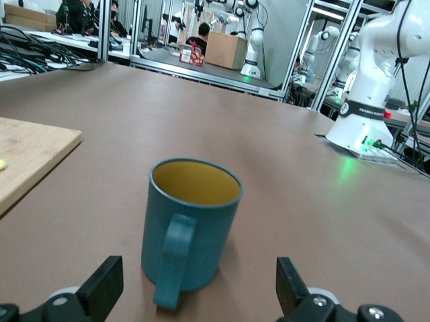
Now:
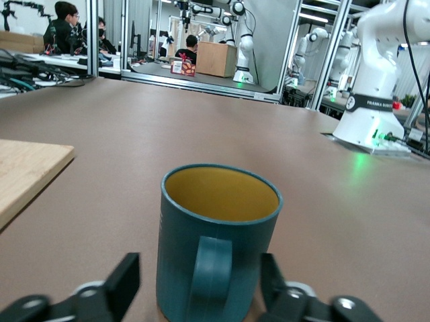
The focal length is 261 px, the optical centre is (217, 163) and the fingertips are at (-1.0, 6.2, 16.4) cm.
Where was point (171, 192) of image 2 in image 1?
[157, 180]
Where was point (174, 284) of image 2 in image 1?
[154, 248]
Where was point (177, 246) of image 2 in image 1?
[157, 220]
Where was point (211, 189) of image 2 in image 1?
[192, 179]
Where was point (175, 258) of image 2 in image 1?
[155, 229]
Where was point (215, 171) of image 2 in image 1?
[196, 165]
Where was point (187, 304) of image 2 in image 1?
[160, 261]
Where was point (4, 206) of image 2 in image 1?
[23, 179]
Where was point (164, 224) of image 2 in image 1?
[150, 203]
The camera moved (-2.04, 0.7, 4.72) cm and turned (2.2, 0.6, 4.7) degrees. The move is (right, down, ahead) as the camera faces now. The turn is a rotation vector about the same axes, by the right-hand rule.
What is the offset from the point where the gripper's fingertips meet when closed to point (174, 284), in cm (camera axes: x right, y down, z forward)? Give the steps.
Same point in image 1: (154, 248)
Lens distortion: small
Without the rotation = (154, 248) rotated by (-2.2, -0.6, -4.7) degrees = (158, 265)
Disparity in y = 265 - 284 = -19 px
Pixels from centre = 265 - 163 = 102 px
Depth = (focal length * move down - pixels from centre * move ahead) / disparity = (261 * 0.7 - 102 * 4.72) / (-19) = (182.7 - 481.44) / (-19) = -298.74 / (-19) = 15.7 cm
Right of the camera = (x - centre x) * depth / focal length = (174 - 217) * 15.7 / 261 = -2.6 cm
Down from the camera = (y - centre y) * depth / focal length = (284 - 163) * 15.7 / 261 = 7.3 cm
Offset = (right, down, depth) - fingertips = (-2.6, 7.3, 15.7) - (-1.0, 6.2, 16.4) = (-1.6, 1.1, -0.7) cm
Between the fingers? maybe
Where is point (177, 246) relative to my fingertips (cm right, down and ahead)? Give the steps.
Same point in image 1: (157, 220)
Lens distortion: small
Without the rotation = (157, 220) rotated by (-2.2, -0.6, -4.7) degrees = (159, 236)
Disparity in x = 159 - 177 = -18 px
Pixels from centre = 159 - 217 = -58 px
Depth = (focal length * move right - pixels from centre * move ahead) / disparity = (261 * (-2.04) - (-58) * 4.72) / (-18) = (-532.44 - (-273.76)) / (-18) = -258.68 / (-18) = 14.4 cm
Right of the camera = (x - centre x) * depth / focal length = (177 - 217) * 14.4 / 261 = -2.2 cm
Down from the camera = (y - centre y) * depth / focal length = (246 - 163) * 14.4 / 261 = 4.6 cm
Offset = (right, down, depth) - fingertips = (-2.2, 4.6, 14.4) - (-1.0, 6.2, 16.4) = (-1.2, -1.6, -2.0) cm
Between the fingers? no
